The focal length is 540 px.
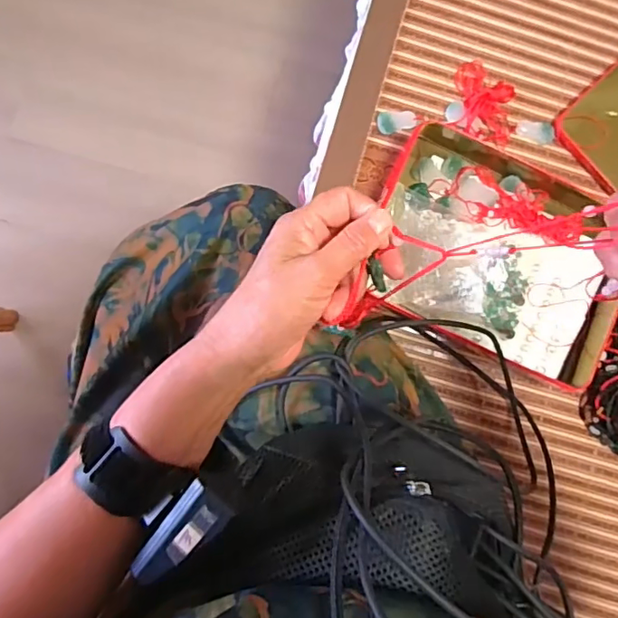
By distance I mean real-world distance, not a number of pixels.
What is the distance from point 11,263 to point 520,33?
34.88 inches

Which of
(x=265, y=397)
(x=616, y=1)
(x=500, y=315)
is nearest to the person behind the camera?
(x=265, y=397)

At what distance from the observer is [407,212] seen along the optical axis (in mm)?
521

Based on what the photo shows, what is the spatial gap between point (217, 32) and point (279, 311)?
892mm

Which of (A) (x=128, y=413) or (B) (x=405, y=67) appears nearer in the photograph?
(A) (x=128, y=413)

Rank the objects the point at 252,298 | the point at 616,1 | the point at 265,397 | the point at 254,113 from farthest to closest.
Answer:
the point at 254,113
the point at 616,1
the point at 265,397
the point at 252,298

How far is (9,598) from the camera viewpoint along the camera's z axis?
298 millimetres

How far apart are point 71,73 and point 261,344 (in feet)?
2.969

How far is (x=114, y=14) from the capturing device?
38.48 inches

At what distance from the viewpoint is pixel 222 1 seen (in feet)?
3.294

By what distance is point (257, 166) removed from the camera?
966mm

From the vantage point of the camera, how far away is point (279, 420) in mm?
447

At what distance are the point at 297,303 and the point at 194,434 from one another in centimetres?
9.8

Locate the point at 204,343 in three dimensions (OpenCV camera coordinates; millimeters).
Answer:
(-58, 18, 304)

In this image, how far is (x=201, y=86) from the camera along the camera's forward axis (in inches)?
38.43

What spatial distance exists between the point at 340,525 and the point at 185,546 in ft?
0.278

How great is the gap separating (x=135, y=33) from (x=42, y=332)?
0.582 metres

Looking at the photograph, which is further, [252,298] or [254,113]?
[254,113]

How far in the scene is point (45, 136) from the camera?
3.136 ft

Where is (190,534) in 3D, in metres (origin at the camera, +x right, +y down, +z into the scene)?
(-0.064, 0.120, 0.302)

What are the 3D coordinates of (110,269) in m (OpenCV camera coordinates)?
(-0.196, -0.041, 0.535)

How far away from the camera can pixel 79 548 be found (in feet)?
1.060

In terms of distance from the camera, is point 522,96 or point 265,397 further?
point 522,96
